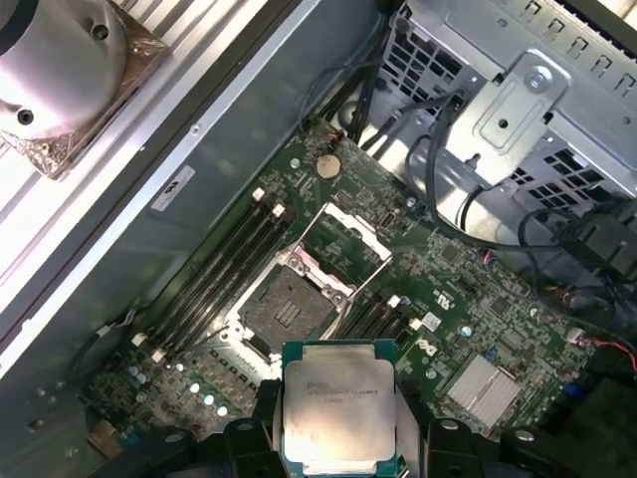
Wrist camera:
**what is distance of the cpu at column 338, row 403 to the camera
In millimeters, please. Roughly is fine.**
152

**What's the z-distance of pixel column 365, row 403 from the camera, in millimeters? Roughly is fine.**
152

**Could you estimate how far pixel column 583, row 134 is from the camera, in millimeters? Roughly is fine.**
248

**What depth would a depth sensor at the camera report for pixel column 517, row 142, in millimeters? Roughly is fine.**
246

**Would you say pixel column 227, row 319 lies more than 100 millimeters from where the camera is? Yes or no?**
Yes

